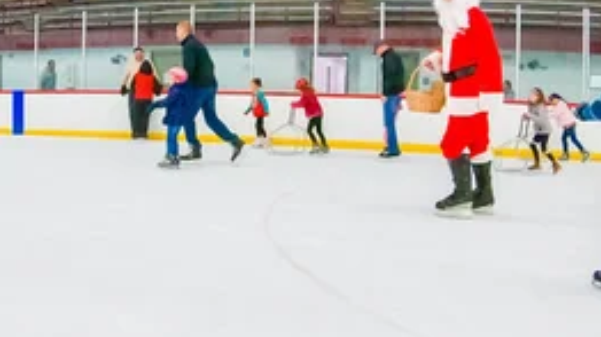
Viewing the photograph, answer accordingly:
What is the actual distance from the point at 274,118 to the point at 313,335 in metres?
9.99

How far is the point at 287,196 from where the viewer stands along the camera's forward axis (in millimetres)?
5983

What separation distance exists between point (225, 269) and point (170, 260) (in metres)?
0.31

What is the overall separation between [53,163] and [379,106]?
5.28 m

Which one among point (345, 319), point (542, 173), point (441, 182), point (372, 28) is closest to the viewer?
point (345, 319)

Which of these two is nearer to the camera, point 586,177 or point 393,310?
point 393,310

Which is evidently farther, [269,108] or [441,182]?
[269,108]

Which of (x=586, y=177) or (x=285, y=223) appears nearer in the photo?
(x=285, y=223)

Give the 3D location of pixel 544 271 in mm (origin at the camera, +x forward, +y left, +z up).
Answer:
(3642, -1082, -463)

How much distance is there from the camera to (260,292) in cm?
302

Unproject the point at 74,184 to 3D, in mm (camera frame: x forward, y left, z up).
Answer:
(6342, 1899, -135)

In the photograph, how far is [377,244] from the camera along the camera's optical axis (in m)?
4.13

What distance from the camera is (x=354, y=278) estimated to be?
10.9 ft

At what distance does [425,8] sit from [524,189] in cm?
907

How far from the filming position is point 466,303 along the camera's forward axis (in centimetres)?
299

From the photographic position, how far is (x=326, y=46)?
14.9 metres

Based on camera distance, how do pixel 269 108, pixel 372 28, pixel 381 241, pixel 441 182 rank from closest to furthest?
pixel 381 241 → pixel 441 182 → pixel 269 108 → pixel 372 28

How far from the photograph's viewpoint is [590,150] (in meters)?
11.2

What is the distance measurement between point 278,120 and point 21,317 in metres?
9.85

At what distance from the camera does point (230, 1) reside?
16701 millimetres

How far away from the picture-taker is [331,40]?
14.9 m

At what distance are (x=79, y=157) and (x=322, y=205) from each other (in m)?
4.64

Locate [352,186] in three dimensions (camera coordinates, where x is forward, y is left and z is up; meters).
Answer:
(6.76, -0.43, -0.16)
